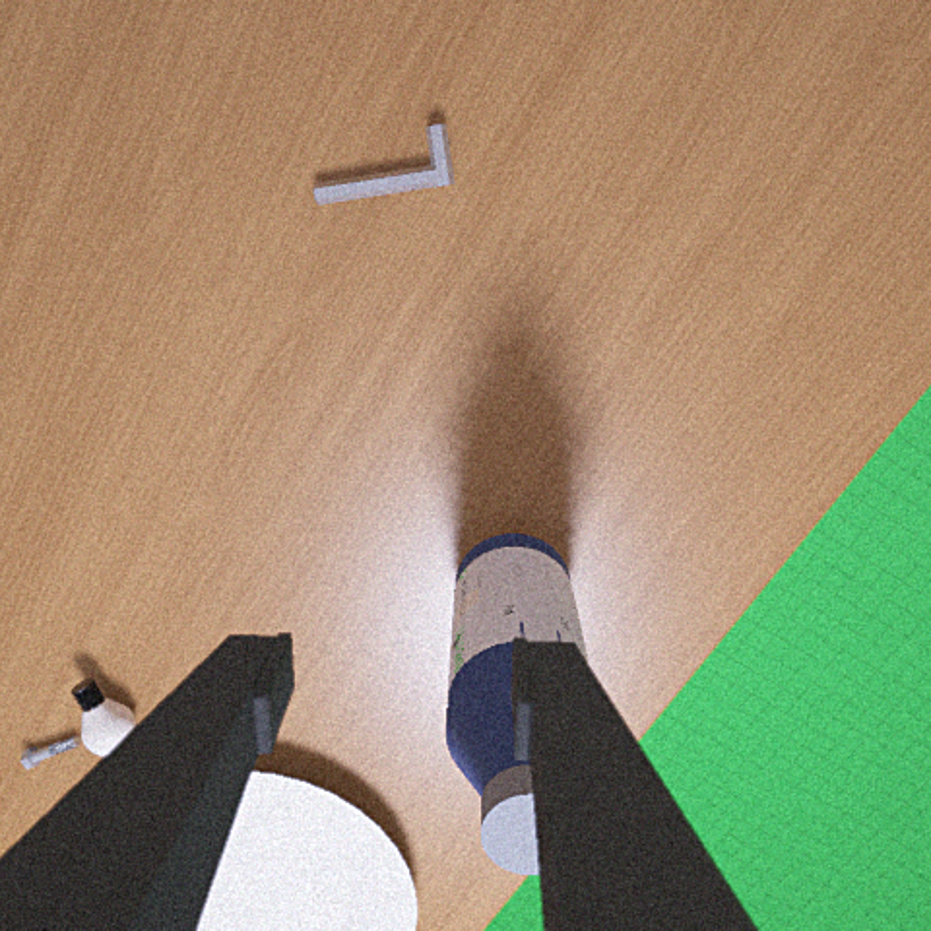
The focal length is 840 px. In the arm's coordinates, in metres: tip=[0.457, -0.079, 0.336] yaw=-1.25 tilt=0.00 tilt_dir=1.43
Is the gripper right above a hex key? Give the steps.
Hex key: at (394, 179)
Where the gripper would land: (454, 342)
Offset right in the picture ≈ -0.023 m
Offset up in the picture ≈ 0.066 m
Picture right, in the arm's axes = (cos(yaw), sin(yaw)) = (cos(-1.25), sin(-1.25)) = (0.315, -0.949)
Picture up, in the arm's axes = (-sin(yaw), cos(yaw)) = (0.949, 0.315)
Move = offset right × picture right + offset up × picture up = -0.023 × (0.315, -0.949) + 0.066 × (0.949, 0.315) = (0.055, 0.043) m
Target = tip + move = (0.457, -0.079) + (0.055, 0.043) = (0.512, -0.036) m
Length of the move = √(0.055² + 0.043²) = 0.070 m
Lined up (within 0.02 m)? 0.070 ≥ 0.02, so no
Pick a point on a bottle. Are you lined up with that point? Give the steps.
Bottle: at (480, 728)
Where the gripper would land: (454, 342)
Offset right in the picture ≈ 0.014 m
Offset up in the picture ≈ -0.104 m
Picture right, in the arm's axes = (cos(yaw), sin(yaw)) = (cos(-1.25), sin(-1.25)) = (0.315, -0.949)
Picture up, in the arm's axes = (-sin(yaw), cos(yaw)) = (0.949, 0.315)
Move = offset right × picture right + offset up × picture up = 0.014 × (0.315, -0.949) + (-0.104) × (0.949, 0.315) = (-0.094, -0.046) m
Target = tip + move = (0.457, -0.079) + (-0.094, -0.046) = (0.363, -0.125) m
Length of the move = √((-0.094)² + (-0.046)²) = 0.105 m
Lined up (within 0.02 m)? 0.105 ≥ 0.02, so no
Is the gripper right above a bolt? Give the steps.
Bolt: at (43, 753)
Where the gripper would land: (454, 342)
Offset right in the picture ≈ -0.207 m
Offset up in the picture ≈ -0.214 m
Picture right, in the arm's axes = (cos(yaw), sin(yaw)) = (cos(-1.25), sin(-1.25)) = (0.315, -0.949)
Picture up, in the arm's axes = (-sin(yaw), cos(yaw)) = (0.949, 0.315)
Move = offset right × picture right + offset up × picture up = -0.207 × (0.315, -0.949) + (-0.214) × (0.949, 0.315) = (-0.268, 0.129) m
Target = tip + move = (0.457, -0.079) + (-0.268, 0.129) = (0.189, 0.050) m
Length of the move = √((-0.268)² + 0.129²) = 0.297 m
Lined up (within 0.02 m)? 0.297 ≥ 0.02, so no
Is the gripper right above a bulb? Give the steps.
Bulb: at (101, 718)
Where the gripper would land: (454, 342)
Offset right in the picture ≈ -0.168 m
Offset up in the picture ≈ -0.182 m
Picture right, in the arm's axes = (cos(yaw), sin(yaw)) = (cos(-1.25), sin(-1.25)) = (0.315, -0.949)
Picture up, in the arm's axes = (-sin(yaw), cos(yaw)) = (0.949, 0.315)
Move = offset right × picture right + offset up × picture up = -0.168 × (0.315, -0.949) + (-0.182) × (0.949, 0.315) = (-0.226, 0.102) m
Target = tip + move = (0.457, -0.079) + (-0.226, 0.102) = (0.231, 0.023) m
Length of the move = √((-0.226)² + 0.102²) = 0.248 m
Lined up (within 0.02 m)? 0.248 ≥ 0.02, so no
